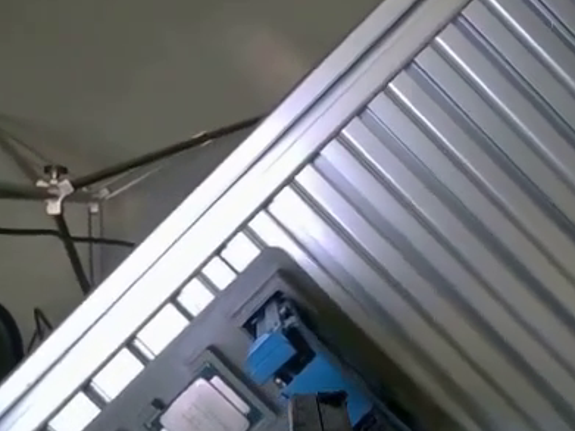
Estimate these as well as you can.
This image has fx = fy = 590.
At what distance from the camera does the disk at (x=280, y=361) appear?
About 198 millimetres
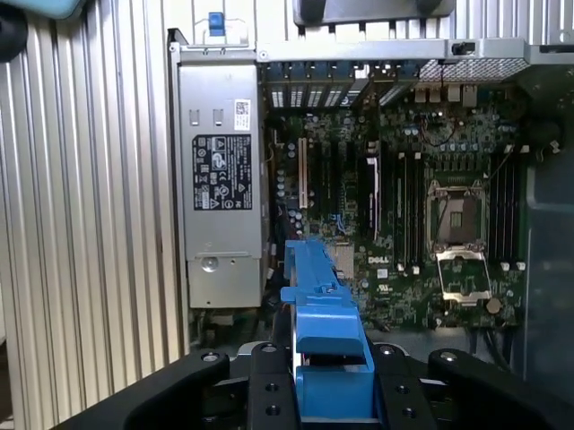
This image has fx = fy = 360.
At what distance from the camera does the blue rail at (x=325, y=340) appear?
About 108 millimetres
